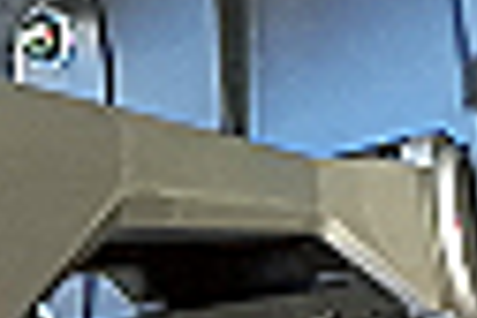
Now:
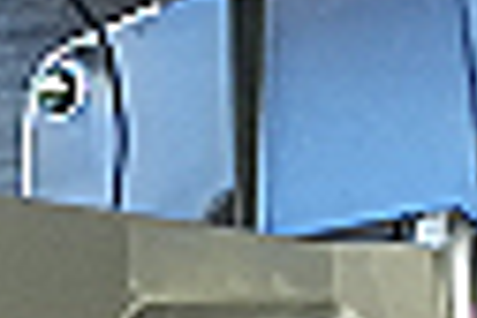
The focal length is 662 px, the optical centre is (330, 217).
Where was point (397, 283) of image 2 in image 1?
[381, 196]
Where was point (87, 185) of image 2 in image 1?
hidden
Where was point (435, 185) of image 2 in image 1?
[420, 111]
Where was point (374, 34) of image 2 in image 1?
out of view
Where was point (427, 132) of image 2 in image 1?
[414, 64]
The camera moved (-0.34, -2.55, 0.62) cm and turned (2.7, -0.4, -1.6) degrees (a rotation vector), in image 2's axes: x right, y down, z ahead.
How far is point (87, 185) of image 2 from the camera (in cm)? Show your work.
Match in image 1: hidden, so can't triangulate
Depth ≈ 56.9 cm
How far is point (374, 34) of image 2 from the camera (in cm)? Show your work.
Match in image 1: out of view, so can't triangulate
Depth ≈ 52.4 cm
